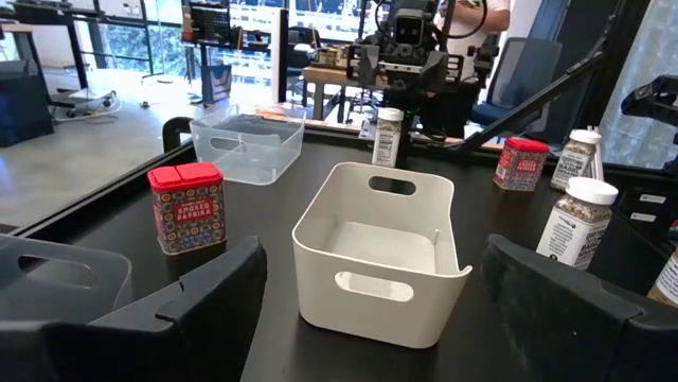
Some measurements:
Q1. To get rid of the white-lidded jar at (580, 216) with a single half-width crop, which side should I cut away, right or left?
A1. Right.

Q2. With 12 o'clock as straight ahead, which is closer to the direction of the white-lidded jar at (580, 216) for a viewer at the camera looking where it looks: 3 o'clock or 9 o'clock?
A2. 3 o'clock.

